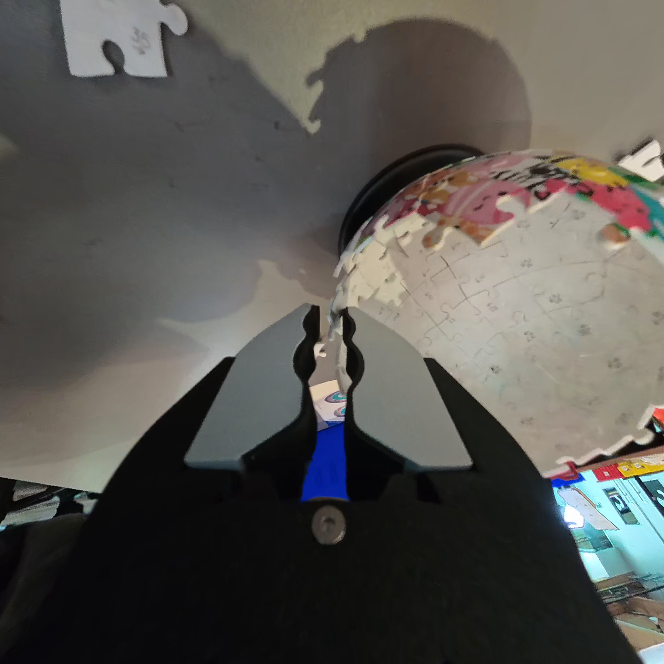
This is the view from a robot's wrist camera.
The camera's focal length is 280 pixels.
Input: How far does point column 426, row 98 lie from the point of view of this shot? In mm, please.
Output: Roughly 108 millimeters from the viewpoint.
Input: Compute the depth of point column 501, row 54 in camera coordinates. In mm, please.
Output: Around 101 millimeters.
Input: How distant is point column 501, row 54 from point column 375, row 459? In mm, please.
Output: Close to 146 millimeters.
